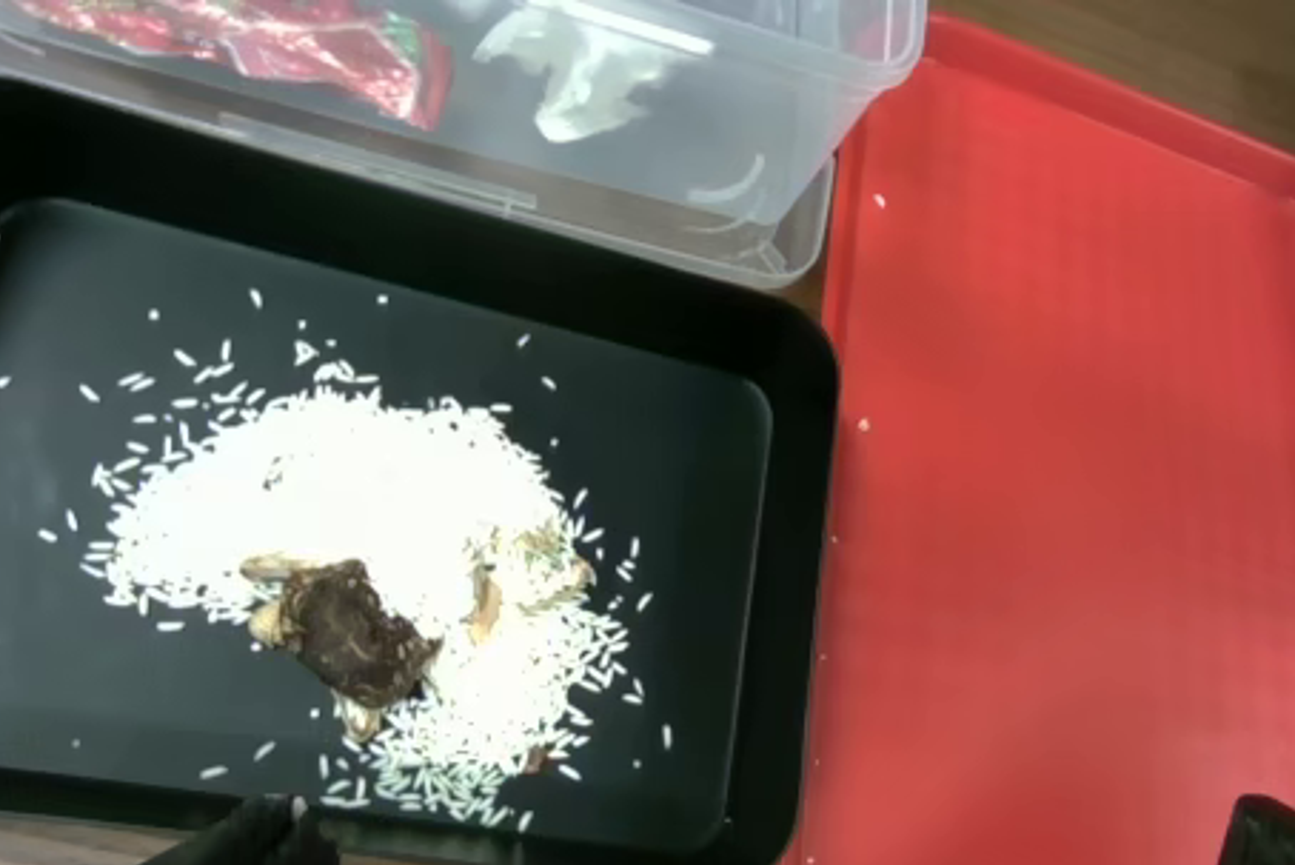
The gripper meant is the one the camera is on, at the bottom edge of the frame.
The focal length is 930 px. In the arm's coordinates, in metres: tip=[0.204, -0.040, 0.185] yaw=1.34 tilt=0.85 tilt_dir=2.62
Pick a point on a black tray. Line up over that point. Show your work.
Black tray: at (35, 286)
Spot straight below the gripper: (561, 843)
Error right in the picture ≈ -0.167 m
Error up in the picture ≈ 0.151 m
Picture right, in the arm's axes = (cos(yaw), sin(yaw)) = (cos(1.34), sin(1.34)) = (0.229, 0.973)
Picture up, in the arm's axes = (-sin(yaw), cos(yaw)) = (-0.973, 0.229)
Move = error right × picture right + error up × picture up = -0.167 × (0.229, 0.973) + 0.151 × (-0.973, 0.229) = (-0.185, -0.128) m
New position = tip + move = (0.204, -0.040) + (-0.185, -0.128) = (0.019, -0.168) m
Distance to move = √((-0.185)² + (-0.128)²) = 0.225 m
Already lined up (within 0.02 m)? 0.225 ≥ 0.02, so no
